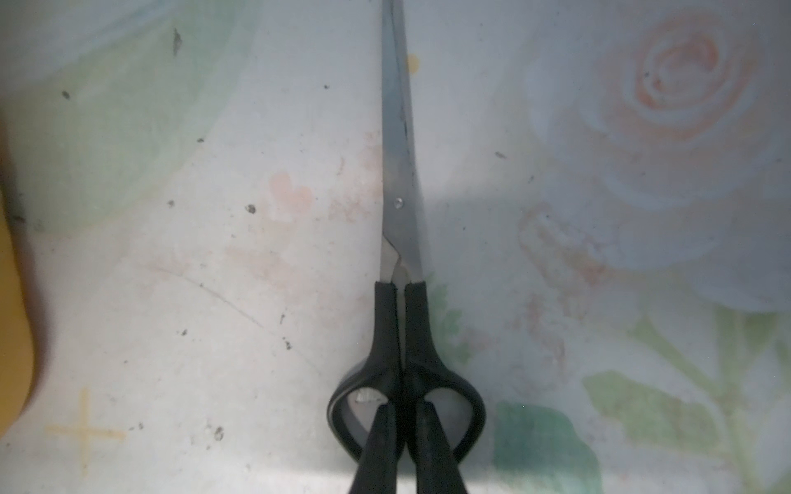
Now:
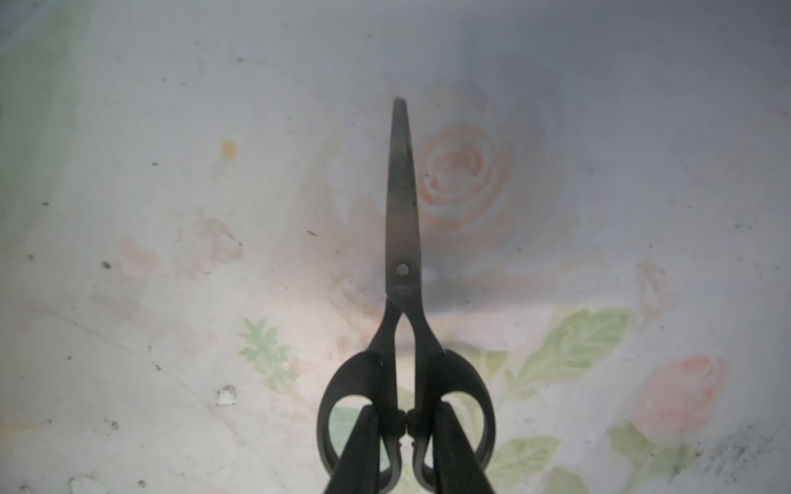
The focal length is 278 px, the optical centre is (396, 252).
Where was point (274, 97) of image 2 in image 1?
[464, 4]
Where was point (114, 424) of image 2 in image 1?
[218, 431]
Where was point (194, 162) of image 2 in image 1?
[368, 81]
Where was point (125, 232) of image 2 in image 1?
[278, 168]
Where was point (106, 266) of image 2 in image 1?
[251, 210]
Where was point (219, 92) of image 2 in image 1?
[405, 4]
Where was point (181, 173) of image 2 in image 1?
[351, 94]
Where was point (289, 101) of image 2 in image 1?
[481, 6]
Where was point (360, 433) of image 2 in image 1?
on the gripper
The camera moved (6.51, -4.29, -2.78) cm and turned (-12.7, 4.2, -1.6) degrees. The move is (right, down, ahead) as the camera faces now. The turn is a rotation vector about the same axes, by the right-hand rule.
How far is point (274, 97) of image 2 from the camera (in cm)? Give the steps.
In image 1: (464, 4)
Lens distortion: small, but non-square pixels can throw off triangulation
Depth ≈ 10.4 cm
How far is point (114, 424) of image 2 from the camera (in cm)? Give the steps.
In image 1: (218, 431)
Lens distortion: small, but non-square pixels can throw off triangulation
Depth ≈ 13.8 cm
